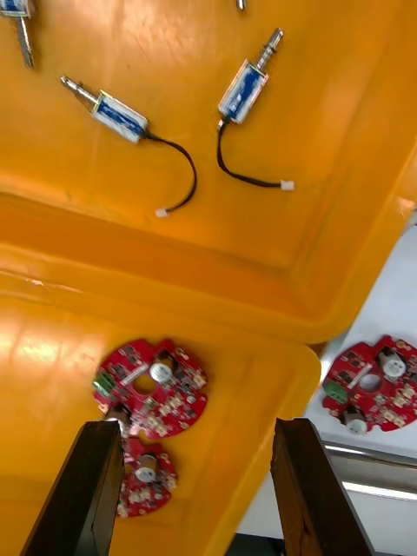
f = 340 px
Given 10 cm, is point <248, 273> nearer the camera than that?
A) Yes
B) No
B
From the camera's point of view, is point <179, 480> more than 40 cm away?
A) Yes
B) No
B
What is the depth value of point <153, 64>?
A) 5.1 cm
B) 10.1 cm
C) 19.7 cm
C
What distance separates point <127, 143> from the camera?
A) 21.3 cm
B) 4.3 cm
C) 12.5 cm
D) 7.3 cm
A
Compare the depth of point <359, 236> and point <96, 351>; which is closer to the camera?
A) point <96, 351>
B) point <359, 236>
B
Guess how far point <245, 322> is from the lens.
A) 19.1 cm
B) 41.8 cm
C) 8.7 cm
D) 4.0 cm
A
